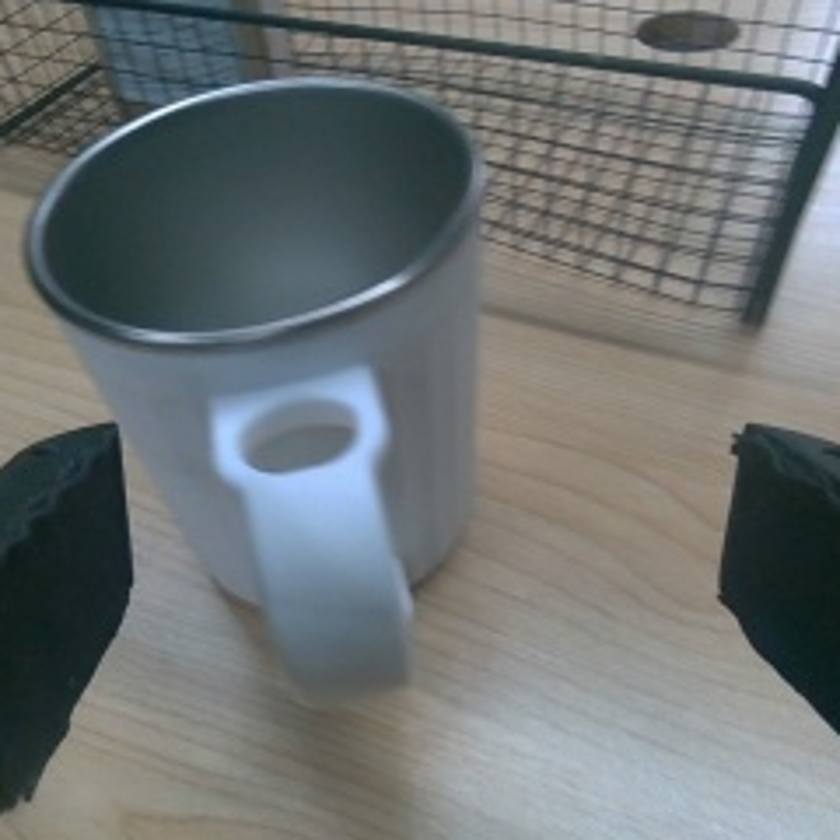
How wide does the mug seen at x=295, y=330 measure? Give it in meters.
The mug seen at x=295, y=330: about 0.072 m.

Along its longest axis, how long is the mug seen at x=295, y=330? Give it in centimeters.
About 12.3 cm, I think.

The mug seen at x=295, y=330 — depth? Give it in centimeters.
11.3 cm.

